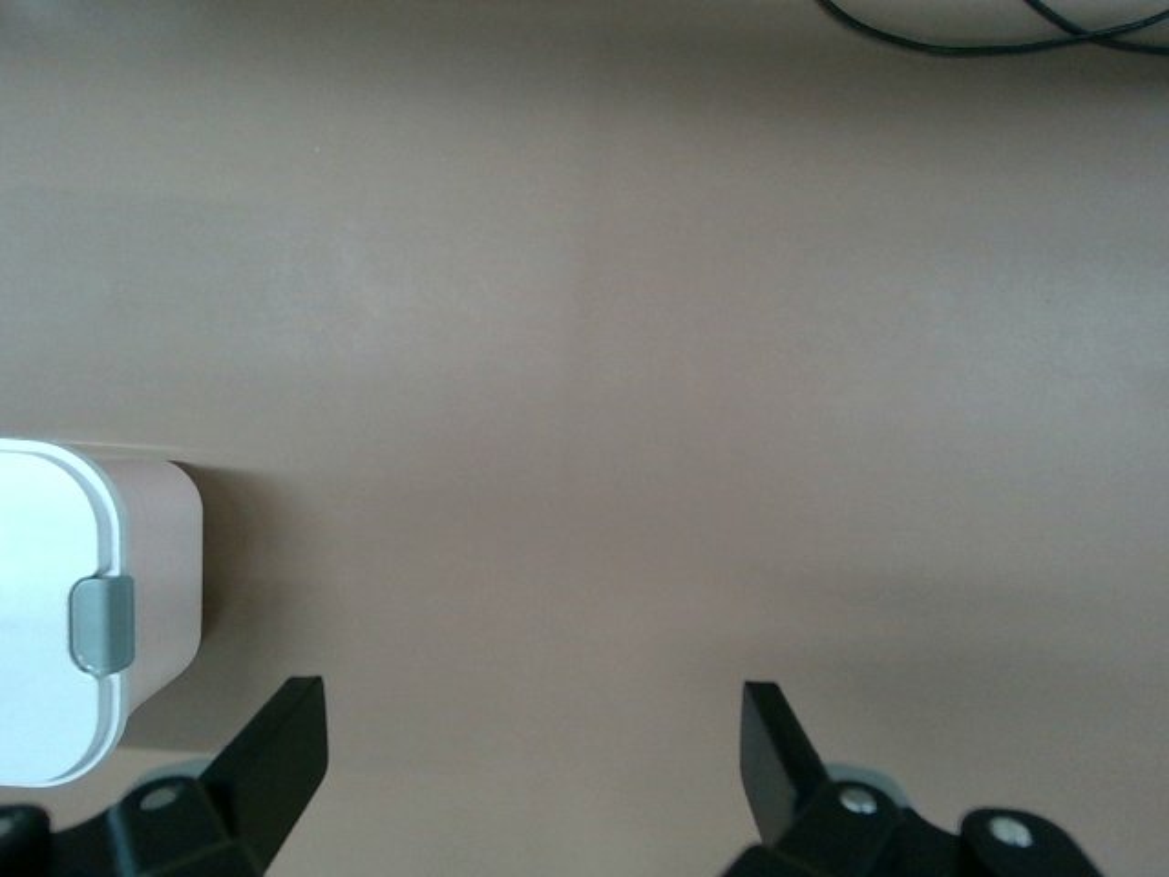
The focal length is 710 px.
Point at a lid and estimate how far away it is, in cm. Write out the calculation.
Location: (66, 589)
Endpoints: (66, 448), (66, 781)
Size in pixels = 781 − 448 = 333 px
Physical size ≈ 22.2 cm
Depth = focal length × physical size / size in pixels = 710 × 22.2 / 333 = 47.3 cm
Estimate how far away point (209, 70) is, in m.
0.590
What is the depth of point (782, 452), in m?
0.584
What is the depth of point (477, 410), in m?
0.596
